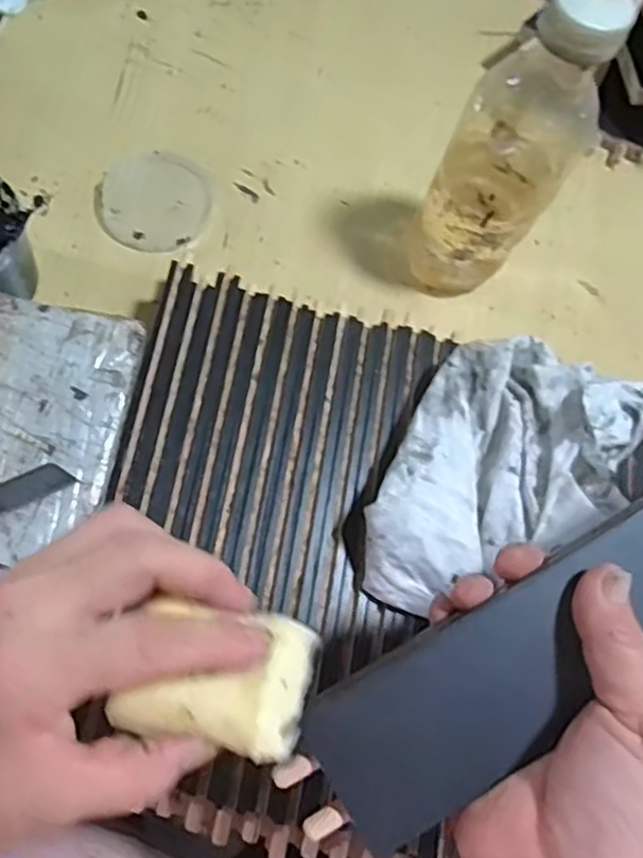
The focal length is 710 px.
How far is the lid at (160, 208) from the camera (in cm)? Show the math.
Edges: (94, 201), (212, 201)
Real size: about 8.8 cm
Size in pixels = 212 - 94 = 118 px
Distance from the camera = focal length * real size / size in pixels = 710 * 8.8 / 118 = 52.9 cm
